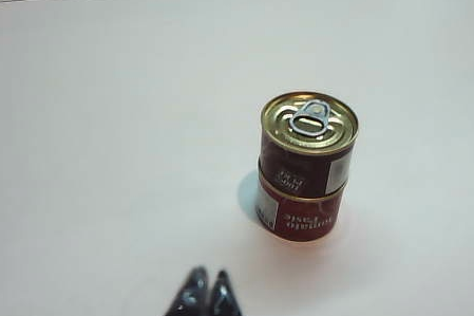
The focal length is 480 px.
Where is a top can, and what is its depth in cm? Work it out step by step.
Location: (305, 122)
Edges: (262, 123), (357, 123)
Span in pixels = 357 - 262 = 95 px
Real span ≈ 5.3 cm
Distance from the camera = focal length × real span / span in pixels = 480 × 5.3 / 95 = 26.8 cm
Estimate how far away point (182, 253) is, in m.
0.274
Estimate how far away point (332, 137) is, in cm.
25.6
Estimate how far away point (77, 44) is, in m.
0.449
